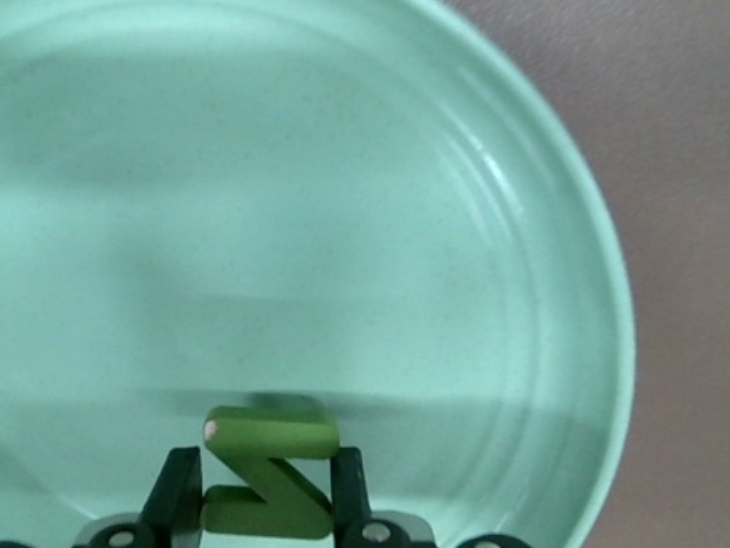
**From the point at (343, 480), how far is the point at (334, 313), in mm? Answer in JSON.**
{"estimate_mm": 38}

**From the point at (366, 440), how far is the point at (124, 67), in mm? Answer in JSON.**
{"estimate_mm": 107}

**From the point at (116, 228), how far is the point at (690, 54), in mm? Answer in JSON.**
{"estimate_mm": 134}

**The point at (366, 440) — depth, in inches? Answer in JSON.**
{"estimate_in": 6.6}

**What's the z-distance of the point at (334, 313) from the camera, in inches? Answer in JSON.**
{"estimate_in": 6.2}

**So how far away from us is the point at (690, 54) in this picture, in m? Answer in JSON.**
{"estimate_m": 0.144}

